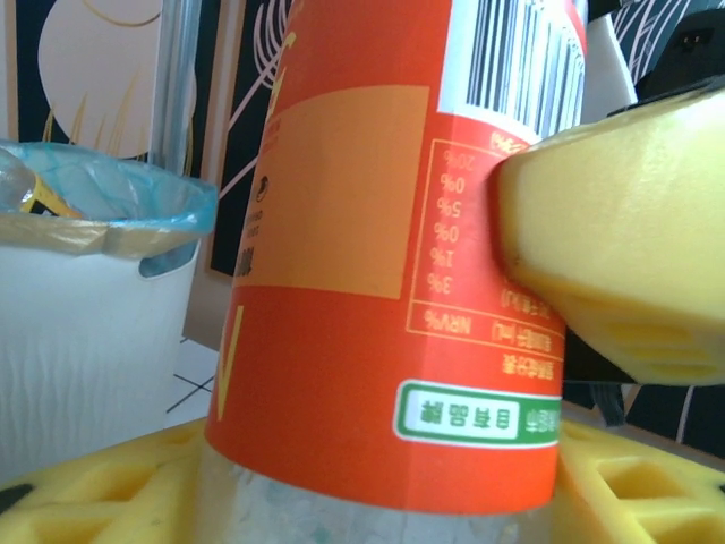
[request] Of the point at (547, 99) and the point at (23, 35), is the latter farther from the camera?
[reply] yes
[request] Tell me how far into the scene the point at (299, 124) sits, measured from the camera. (Unit: centimetres)
[reply] 6.9 cm
[request] What depth would a depth sensor at the camera report for the point at (184, 298)? (Unit: centimetres)
[reply] 46.7 cm
[request] How far does the camera sit from the point at (564, 65)? (Unit: centimetres)
[reply] 7.0 cm
